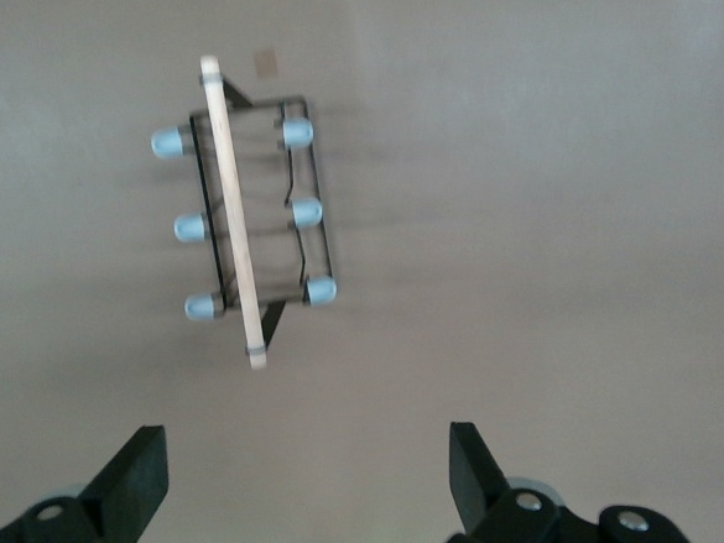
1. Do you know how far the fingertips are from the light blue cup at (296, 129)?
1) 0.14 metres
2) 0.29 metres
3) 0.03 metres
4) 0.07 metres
2) 0.29 metres
